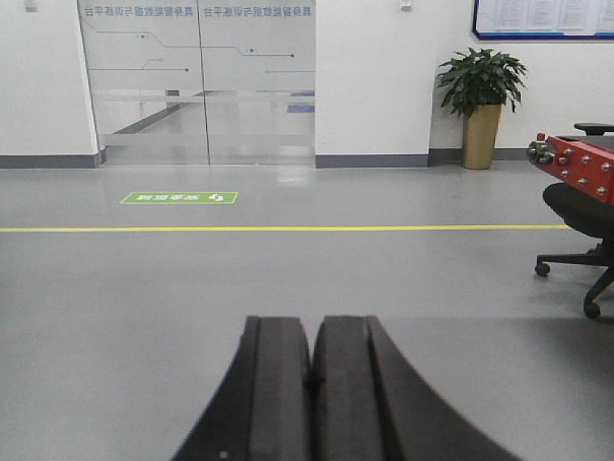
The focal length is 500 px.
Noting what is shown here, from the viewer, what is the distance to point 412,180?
3.78 m

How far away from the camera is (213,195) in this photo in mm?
3480

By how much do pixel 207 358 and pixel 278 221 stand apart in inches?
53.09

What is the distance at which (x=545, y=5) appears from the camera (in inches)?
159.34

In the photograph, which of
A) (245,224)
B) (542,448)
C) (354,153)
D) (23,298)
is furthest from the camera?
(354,153)

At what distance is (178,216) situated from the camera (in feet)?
10.07

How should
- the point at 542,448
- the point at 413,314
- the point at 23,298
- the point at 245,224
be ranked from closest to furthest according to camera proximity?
1. the point at 542,448
2. the point at 413,314
3. the point at 23,298
4. the point at 245,224

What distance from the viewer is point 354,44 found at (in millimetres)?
3942

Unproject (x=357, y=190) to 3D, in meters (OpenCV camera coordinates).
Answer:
(0.364, -0.286, 3.542)

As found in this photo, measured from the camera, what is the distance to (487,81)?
384.6cm

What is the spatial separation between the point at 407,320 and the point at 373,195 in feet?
5.30

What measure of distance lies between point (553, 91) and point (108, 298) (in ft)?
12.91

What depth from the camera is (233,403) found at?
93 millimetres

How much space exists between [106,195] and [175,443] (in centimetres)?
254.7

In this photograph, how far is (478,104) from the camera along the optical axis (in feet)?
12.86

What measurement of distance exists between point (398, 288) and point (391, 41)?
2510 mm

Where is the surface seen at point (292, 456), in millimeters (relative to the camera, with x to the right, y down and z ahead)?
(-2, 37, 83)

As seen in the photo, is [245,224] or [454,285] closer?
[454,285]

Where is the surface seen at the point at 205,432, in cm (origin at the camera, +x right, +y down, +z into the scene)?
(-1.7, 3.3, 8.4)

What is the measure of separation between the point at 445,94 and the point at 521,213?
1489 mm

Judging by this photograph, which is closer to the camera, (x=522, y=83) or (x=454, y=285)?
(x=454, y=285)

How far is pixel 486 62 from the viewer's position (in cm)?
380.9

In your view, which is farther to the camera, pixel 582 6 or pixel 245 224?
pixel 582 6
